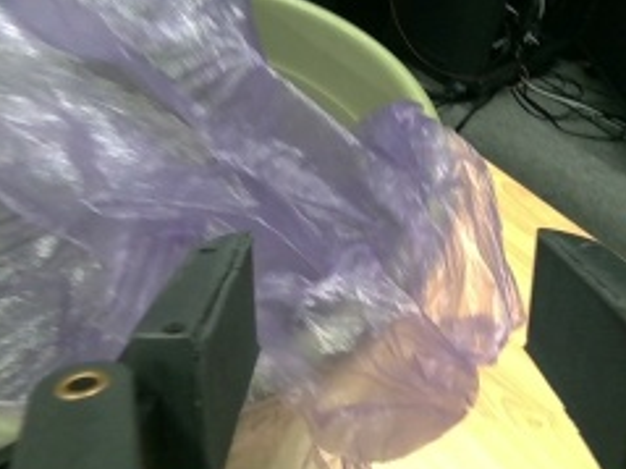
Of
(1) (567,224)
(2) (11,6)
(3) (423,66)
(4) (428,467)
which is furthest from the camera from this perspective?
(3) (423,66)

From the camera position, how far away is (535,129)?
1762mm

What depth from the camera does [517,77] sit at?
185.6 centimetres

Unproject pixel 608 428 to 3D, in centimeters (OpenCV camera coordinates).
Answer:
(4.1, 2.7, 7.6)

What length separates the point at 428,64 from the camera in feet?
5.560

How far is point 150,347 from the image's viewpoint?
7.0cm

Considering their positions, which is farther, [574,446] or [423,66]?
[423,66]

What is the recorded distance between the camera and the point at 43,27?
200 mm

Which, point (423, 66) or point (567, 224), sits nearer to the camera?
point (567, 224)

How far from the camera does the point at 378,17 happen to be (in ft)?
5.444

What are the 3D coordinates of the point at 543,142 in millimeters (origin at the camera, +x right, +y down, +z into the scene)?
(712, -283, 1713)

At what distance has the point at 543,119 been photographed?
1807 mm

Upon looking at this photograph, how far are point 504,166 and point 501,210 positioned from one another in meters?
1.215

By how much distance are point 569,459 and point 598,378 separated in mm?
288

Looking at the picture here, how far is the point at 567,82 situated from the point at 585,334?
2146 millimetres

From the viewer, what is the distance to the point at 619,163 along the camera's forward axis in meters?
1.683

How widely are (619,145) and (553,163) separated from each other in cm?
29.0
